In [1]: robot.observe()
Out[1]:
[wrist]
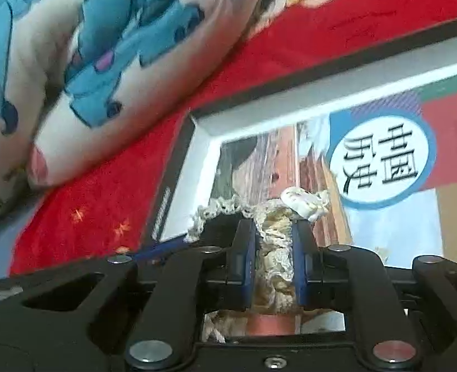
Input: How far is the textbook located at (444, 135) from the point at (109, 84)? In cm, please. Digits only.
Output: 36.6
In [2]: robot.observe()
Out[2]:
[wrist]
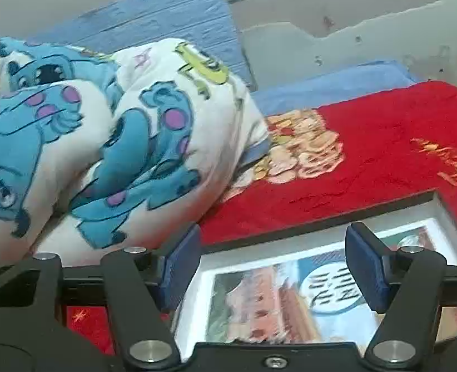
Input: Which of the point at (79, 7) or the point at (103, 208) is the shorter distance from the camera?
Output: point at (103, 208)
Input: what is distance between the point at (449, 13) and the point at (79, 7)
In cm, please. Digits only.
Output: 127.9
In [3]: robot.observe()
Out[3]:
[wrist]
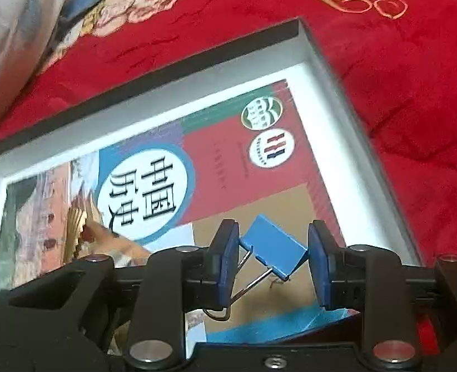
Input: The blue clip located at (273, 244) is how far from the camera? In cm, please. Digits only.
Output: 13.9
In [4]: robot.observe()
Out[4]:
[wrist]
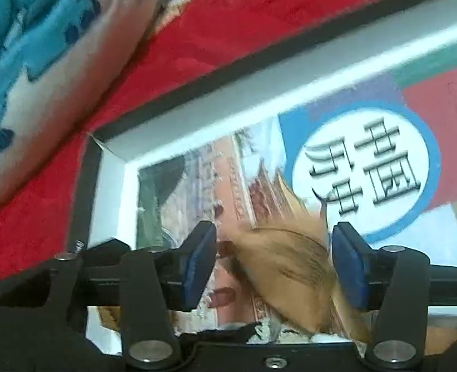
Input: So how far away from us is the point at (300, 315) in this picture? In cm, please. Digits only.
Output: 15.1
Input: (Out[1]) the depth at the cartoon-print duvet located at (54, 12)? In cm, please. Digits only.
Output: 45.0
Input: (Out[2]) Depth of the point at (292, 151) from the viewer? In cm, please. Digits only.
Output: 76.7
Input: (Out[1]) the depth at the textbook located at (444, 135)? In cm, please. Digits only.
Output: 25.1
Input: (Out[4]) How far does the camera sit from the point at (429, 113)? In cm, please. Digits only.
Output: 19.7
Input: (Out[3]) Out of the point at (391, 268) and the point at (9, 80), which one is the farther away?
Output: point at (9, 80)
